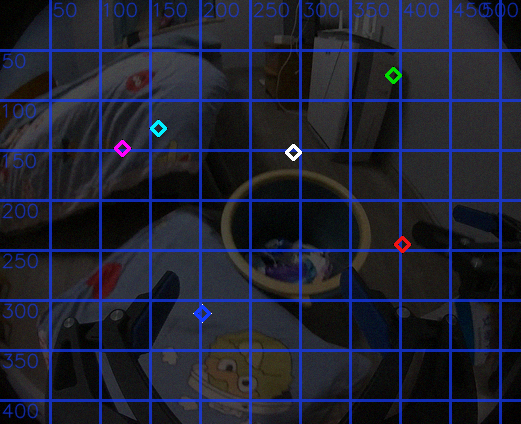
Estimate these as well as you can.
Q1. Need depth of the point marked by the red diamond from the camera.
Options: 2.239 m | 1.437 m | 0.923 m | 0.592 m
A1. 0.592 m

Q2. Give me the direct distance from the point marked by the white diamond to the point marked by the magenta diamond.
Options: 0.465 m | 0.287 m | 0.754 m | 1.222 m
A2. 0.754 m

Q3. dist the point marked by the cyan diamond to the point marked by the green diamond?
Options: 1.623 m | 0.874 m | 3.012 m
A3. 0.874 m

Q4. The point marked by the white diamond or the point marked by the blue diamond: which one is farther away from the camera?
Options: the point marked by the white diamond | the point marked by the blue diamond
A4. the point marked by the white diamond

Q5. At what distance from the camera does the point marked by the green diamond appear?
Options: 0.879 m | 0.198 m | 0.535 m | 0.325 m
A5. 0.535 m

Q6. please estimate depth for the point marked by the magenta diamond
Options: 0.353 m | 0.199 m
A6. 0.353 m

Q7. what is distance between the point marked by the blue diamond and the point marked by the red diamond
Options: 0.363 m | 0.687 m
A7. 0.687 m

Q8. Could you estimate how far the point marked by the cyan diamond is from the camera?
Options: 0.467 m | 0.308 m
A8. 0.308 m

